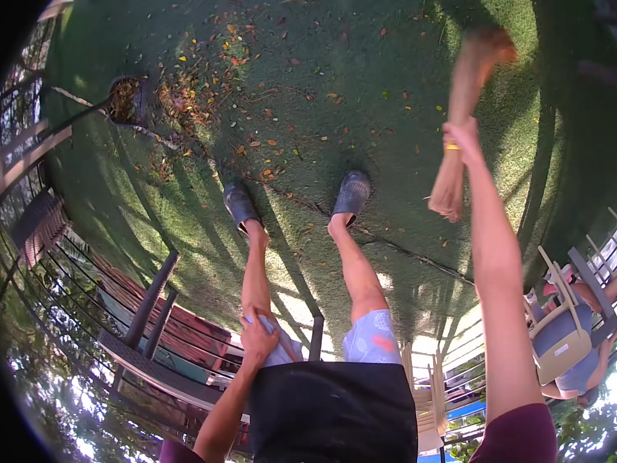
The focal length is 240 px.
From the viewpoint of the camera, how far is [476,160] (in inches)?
13.30

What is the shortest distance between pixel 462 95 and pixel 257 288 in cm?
77.9

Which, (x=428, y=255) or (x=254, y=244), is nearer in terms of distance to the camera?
(x=254, y=244)

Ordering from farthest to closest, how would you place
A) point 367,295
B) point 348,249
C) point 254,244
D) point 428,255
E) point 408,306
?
point 408,306, point 428,255, point 254,244, point 348,249, point 367,295

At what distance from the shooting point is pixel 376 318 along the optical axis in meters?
0.482

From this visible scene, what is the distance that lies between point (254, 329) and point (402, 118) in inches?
30.04

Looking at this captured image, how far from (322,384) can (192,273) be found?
1.187m

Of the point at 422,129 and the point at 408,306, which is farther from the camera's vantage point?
the point at 408,306

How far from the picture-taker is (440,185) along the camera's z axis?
0.402 metres

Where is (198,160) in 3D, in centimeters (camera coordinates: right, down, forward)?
(-45.0, -28.0, 85.4)

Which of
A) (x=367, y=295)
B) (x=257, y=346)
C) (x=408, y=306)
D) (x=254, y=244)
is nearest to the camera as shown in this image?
(x=257, y=346)

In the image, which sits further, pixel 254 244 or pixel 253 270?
pixel 254 244

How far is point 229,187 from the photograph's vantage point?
863 mm

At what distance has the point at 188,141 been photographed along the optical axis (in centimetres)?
80.9

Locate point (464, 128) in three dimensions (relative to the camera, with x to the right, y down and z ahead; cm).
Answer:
(31.9, -21.6, 37.8)

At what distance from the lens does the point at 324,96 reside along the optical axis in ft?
2.176

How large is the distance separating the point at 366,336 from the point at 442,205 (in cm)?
31.7

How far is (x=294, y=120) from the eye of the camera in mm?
727

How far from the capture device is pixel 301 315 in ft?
4.715

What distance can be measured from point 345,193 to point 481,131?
0.556 meters

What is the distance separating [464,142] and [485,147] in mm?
456

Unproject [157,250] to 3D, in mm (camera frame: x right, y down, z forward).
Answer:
(-940, 124, 1245)

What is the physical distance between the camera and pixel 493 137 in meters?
0.624
